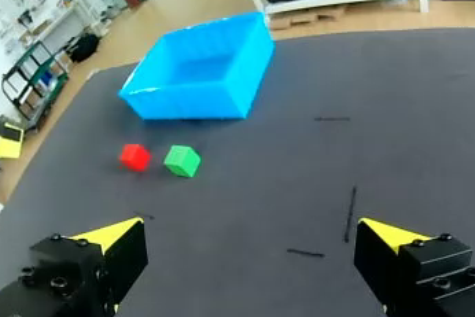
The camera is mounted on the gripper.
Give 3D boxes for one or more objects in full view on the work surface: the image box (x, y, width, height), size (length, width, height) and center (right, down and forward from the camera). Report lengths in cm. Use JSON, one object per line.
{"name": "green cube", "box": [165, 145, 35, 33], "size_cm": [3.7, 3.1, 2.6], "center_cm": [-6.9, 0.8, 38.0]}

